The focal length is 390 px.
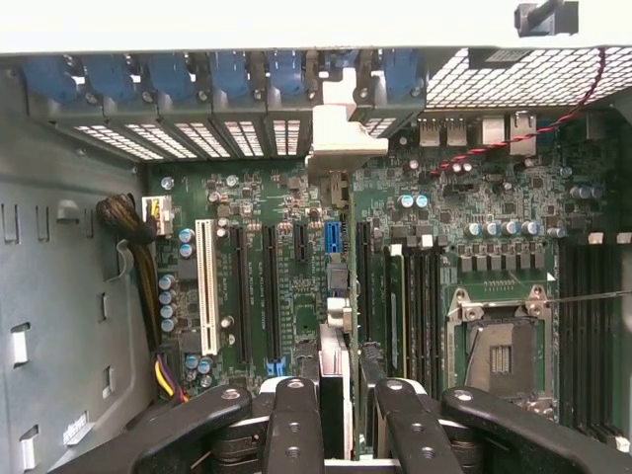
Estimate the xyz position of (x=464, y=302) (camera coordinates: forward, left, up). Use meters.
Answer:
(0.267, -0.103, -0.042)

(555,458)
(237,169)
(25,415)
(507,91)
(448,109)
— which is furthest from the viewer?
(237,169)

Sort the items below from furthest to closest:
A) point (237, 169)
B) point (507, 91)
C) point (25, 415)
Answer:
point (237, 169) → point (507, 91) → point (25, 415)

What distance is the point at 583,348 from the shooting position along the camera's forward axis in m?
0.273

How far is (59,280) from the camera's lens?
0.526 ft

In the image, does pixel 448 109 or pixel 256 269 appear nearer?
pixel 448 109

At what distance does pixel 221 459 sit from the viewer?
0.309 feet

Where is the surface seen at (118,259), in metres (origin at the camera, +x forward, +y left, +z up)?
(0.216, 0.109, -0.010)

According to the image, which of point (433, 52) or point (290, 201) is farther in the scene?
point (290, 201)

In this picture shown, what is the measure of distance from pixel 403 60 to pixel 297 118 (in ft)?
0.154

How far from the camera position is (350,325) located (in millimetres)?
145

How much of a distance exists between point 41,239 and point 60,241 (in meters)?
0.012

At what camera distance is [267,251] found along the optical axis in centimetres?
24.9

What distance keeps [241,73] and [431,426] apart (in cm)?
12.2

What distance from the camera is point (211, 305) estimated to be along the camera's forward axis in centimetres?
24.3

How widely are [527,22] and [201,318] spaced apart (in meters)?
0.217

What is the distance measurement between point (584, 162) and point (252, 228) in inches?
9.27

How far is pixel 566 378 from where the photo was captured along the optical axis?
273 millimetres

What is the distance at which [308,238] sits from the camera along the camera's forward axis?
0.850 ft

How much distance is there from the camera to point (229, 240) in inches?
10.04

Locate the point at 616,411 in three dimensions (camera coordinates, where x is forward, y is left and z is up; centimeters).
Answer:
(27.5, -21.6, -12.1)

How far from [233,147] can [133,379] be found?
0.148m
